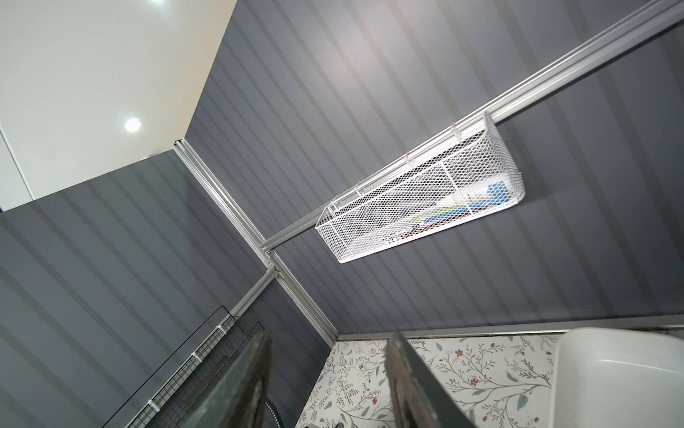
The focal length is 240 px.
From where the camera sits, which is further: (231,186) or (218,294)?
(231,186)

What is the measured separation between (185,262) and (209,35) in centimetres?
60.4

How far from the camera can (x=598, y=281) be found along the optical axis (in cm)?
45.8

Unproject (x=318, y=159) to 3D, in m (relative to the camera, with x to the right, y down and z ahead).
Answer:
(-0.030, -0.121, 0.630)

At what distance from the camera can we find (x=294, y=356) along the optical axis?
35.18 inches

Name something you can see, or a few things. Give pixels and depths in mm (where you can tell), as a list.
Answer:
- white mesh basket (418, 207)
- floral tabletop (481, 370): 536 mm
- aluminium rail (555, 76): 343 mm
- white bin (610, 389): 388 mm

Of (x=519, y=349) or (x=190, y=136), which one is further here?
(x=190, y=136)

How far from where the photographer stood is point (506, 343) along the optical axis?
0.547 meters

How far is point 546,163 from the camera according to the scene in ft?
1.338

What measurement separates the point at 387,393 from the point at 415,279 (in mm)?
291

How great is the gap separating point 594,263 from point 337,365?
0.748m

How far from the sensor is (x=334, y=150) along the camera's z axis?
593mm

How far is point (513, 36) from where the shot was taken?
0.352 m

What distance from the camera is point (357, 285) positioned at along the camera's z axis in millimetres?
808

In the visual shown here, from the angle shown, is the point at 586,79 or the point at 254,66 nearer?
the point at 586,79

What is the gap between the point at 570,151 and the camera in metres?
0.385

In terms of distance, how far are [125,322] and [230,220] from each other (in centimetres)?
40.1

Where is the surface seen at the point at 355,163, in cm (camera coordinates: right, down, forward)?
(6.1, -10.4, 58.4)
